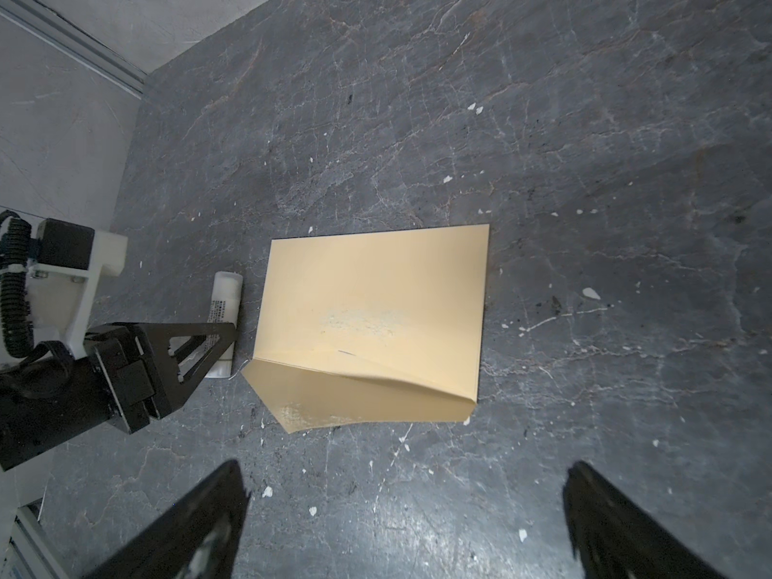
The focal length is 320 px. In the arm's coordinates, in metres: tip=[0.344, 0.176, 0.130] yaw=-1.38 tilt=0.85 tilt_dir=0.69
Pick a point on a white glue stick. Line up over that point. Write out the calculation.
White glue stick: pixel (228, 282)
Where the gripper would land: (498, 425)
Error right in the picture ~ -0.252 m
Error up in the picture ~ 0.115 m
Picture right, in the arm's axes = (cos(yaw), sin(yaw)) = (cos(-1.38), sin(-1.38)) = (0.190, -0.982)
Picture up, in the arm's axes = (-sin(yaw), cos(yaw)) = (0.982, 0.190)
Move = error right * picture right + error up * picture up = -0.252 * (0.190, -0.982) + 0.115 * (0.982, 0.190) = (0.065, 0.269) m
New position = tip + move = (0.344, 0.176) + (0.065, 0.269) = (0.409, 0.445) m
Length of the move = sqrt(0.065**2 + 0.269**2) = 0.277 m
Already lined up (within 0.02 m)? 0.277 >= 0.02, so no
